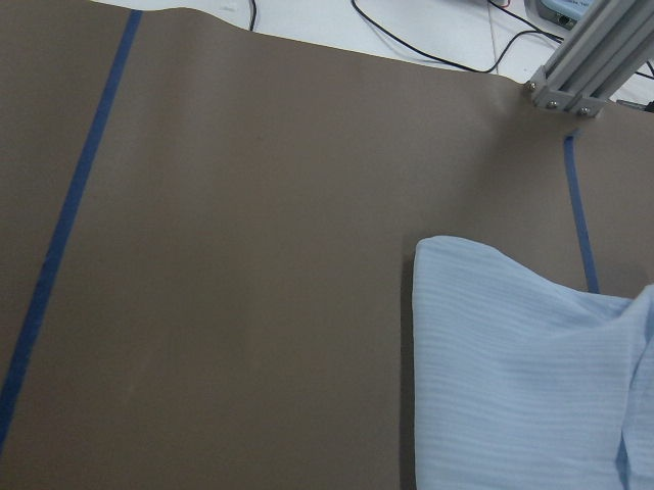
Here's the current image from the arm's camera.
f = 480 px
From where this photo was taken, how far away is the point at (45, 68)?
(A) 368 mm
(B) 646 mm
A
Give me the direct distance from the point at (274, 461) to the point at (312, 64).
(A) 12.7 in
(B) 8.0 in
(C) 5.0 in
A
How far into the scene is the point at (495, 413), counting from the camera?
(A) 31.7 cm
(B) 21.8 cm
A
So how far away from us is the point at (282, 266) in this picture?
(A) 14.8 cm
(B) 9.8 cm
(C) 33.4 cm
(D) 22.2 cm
C
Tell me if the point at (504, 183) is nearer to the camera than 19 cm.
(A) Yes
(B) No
B
